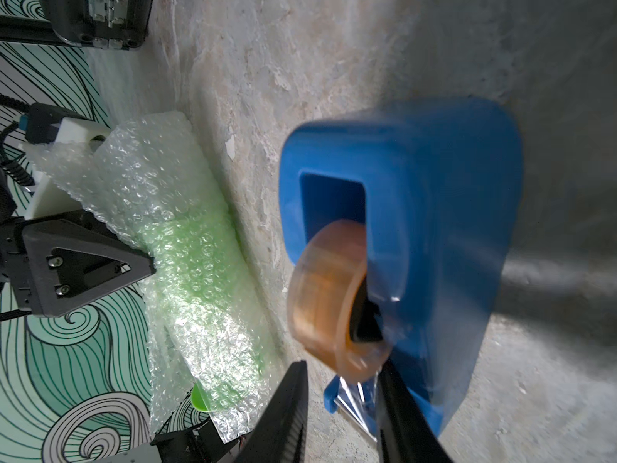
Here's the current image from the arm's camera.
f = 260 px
Is the bubble wrap seen at (145, 184) beyond where the jaws end up after a 0.2 m advance along their pointing direction? Answer yes or no. No.
Tell me the gap between the fingertips and the orange-tinted tape roll seen at (327, 277). Approx. 0.049 m.
Would you say the bubble wrap seen at (145, 184) is left or right of the gripper? Left.
Wrist camera view: which way, up or down, to aim the gripper at the bubble wrap seen at (145, 184)? Up.
